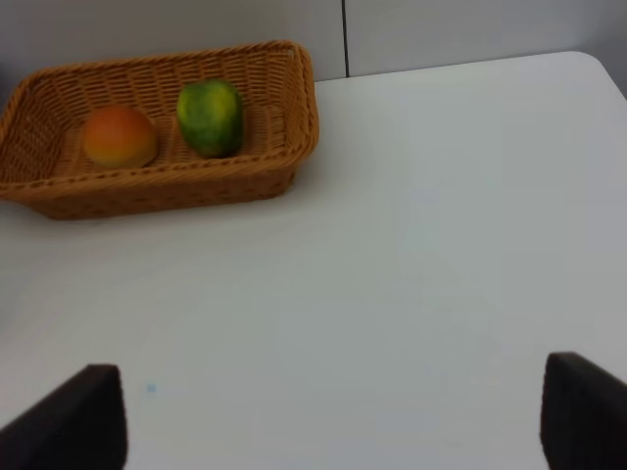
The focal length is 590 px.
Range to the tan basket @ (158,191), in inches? It's 20.3in away.
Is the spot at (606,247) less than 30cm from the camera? No.
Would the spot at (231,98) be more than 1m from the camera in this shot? No.
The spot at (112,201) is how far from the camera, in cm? It's about 52.4cm away.
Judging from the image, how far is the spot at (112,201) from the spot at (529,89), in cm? They're about 44.2cm apart.
